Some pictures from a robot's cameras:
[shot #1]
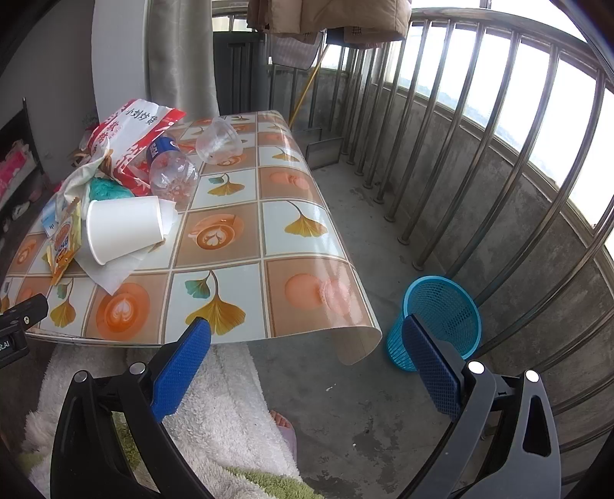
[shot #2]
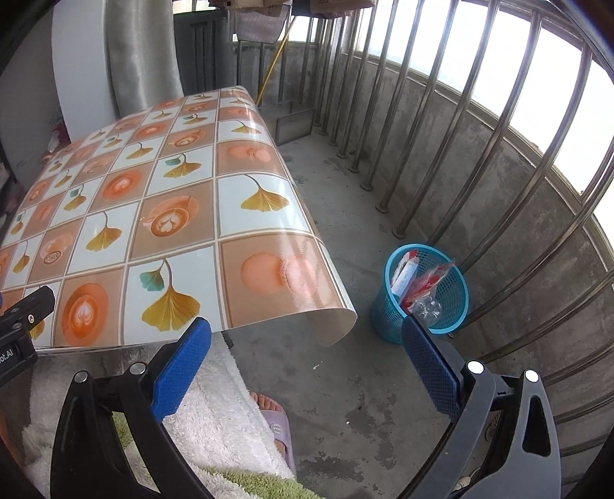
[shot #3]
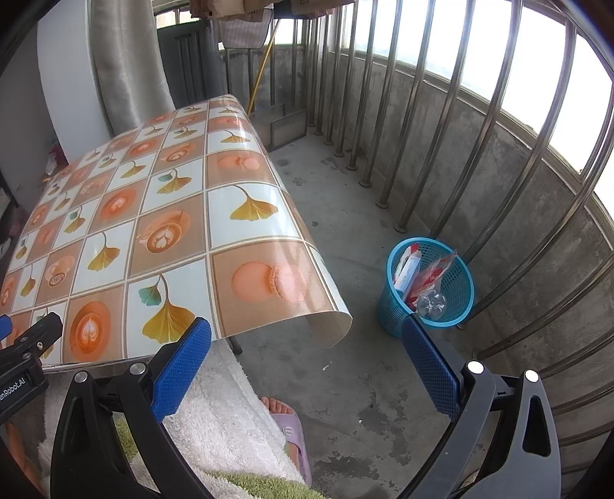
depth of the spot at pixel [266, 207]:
10 inches
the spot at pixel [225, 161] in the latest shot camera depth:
12 inches
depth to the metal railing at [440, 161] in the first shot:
28 inches
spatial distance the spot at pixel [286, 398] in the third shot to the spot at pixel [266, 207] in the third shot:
20 inches
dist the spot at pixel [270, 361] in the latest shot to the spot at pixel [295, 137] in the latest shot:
49 inches
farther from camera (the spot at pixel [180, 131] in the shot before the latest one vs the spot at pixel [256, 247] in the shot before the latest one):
the spot at pixel [180, 131] in the shot before the latest one
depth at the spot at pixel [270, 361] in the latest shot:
23 inches
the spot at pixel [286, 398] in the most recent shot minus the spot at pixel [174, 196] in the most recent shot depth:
10 inches
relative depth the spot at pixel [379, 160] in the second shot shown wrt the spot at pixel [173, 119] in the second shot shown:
22 inches
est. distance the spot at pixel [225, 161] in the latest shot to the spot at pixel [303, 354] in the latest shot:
20 inches
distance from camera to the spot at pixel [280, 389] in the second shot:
21 inches
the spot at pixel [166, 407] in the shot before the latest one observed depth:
2 inches
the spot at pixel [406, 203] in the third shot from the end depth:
42 inches
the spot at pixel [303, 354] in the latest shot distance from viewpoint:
24 inches
